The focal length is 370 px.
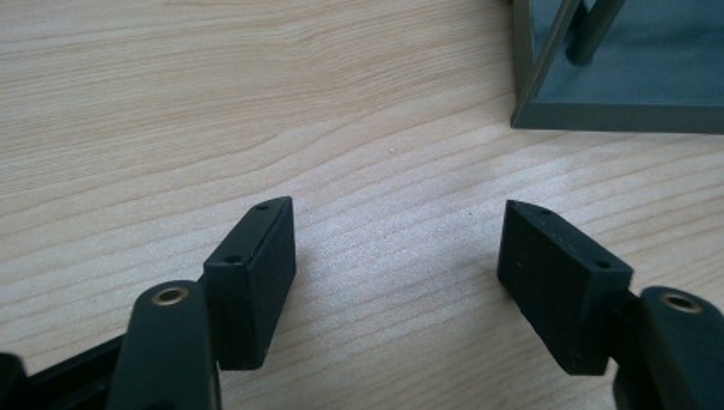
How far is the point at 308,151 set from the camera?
0.129 m

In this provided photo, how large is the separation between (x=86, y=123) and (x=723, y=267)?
0.705ft

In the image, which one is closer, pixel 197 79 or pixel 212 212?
pixel 212 212

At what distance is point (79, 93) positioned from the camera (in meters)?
0.141

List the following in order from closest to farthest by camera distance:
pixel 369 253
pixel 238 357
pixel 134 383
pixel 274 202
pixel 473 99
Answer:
pixel 134 383
pixel 238 357
pixel 274 202
pixel 369 253
pixel 473 99

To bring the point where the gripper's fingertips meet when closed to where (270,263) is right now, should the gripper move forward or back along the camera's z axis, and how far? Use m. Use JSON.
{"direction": "back", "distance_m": 0.037}

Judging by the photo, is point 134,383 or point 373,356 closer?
point 134,383

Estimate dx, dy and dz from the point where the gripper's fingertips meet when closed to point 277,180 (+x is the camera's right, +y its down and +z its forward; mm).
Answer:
(-38, -15, 11)

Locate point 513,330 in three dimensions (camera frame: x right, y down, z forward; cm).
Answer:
(4.2, 3.4, 10.0)

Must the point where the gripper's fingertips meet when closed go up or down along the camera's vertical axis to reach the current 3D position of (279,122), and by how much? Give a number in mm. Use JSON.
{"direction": "up", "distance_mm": 37}

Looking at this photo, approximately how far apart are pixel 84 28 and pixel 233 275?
0.164m

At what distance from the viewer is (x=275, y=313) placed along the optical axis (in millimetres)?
79

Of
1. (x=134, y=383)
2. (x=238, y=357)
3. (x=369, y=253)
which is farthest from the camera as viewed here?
(x=369, y=253)

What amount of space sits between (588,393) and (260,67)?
0.503ft

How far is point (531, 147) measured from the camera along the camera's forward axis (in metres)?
0.131

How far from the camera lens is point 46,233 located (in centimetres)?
11.2

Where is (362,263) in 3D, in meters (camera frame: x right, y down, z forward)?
(0.001, 0.018, 0.109)

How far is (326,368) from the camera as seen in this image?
3.75 inches

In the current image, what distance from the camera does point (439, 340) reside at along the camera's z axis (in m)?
0.099

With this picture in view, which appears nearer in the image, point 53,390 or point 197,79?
point 53,390

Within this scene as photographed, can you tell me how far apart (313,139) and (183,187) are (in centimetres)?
4.6

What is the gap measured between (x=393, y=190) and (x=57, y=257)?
4.08 inches

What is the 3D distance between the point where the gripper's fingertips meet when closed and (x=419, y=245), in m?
0.009

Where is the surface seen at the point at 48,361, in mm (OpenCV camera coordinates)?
(-80, 41, 95)

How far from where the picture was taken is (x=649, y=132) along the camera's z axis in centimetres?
13.5

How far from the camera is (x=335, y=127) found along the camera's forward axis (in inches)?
5.30
